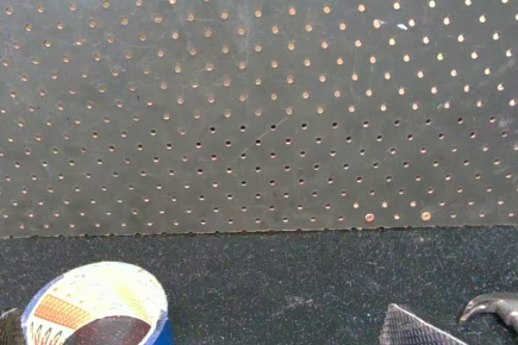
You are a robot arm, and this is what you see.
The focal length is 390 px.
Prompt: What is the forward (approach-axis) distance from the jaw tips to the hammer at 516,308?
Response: 12.4 cm

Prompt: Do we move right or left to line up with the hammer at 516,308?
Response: Right

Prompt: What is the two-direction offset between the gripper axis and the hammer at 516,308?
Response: Right 20.9 cm and down 11.9 cm

